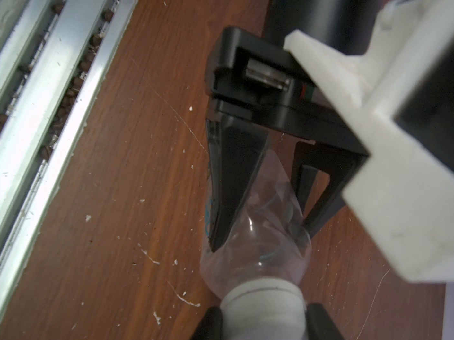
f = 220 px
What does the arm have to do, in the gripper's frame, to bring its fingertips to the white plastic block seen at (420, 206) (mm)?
34 millimeters right / 65 millimeters up / 23 millimeters back

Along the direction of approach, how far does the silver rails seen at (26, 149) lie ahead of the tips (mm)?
98 millimeters

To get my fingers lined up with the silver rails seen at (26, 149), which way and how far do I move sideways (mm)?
177 millimeters left

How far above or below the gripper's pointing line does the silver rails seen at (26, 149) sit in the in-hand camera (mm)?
43 millimeters up

